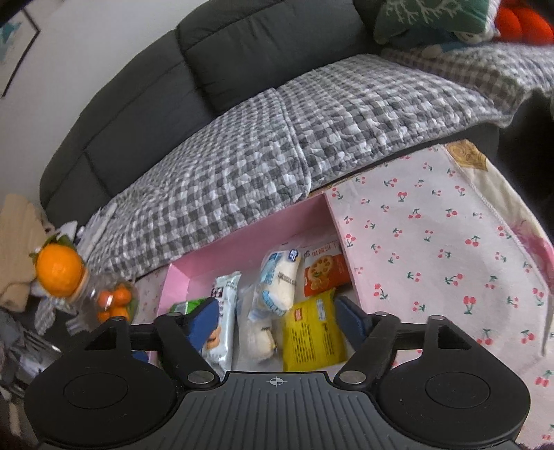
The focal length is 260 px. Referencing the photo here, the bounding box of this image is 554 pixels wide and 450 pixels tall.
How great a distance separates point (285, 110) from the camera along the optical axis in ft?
1.610

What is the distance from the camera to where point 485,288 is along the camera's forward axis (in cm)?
17.3

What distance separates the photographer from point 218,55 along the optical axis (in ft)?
2.103

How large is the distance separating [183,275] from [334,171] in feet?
0.894

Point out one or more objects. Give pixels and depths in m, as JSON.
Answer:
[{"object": "cherry-print cloth", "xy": [433, 242], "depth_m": 0.231}]

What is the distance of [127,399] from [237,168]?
0.387 m

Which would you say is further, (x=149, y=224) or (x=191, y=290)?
(x=149, y=224)

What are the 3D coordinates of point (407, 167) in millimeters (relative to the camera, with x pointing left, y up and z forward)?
(-170, 94, 301)

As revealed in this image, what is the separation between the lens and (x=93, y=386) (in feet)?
0.133

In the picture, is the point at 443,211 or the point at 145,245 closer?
the point at 443,211

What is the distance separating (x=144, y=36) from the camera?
70.4 cm

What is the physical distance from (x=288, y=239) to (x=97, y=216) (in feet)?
3.130

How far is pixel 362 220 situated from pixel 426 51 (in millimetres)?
472

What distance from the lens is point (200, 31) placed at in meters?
0.626

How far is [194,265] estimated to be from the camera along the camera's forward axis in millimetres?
371

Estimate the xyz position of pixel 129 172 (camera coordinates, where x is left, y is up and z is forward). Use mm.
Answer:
(569, 254, 853)

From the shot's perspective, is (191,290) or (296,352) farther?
(191,290)

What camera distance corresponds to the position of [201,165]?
475 mm
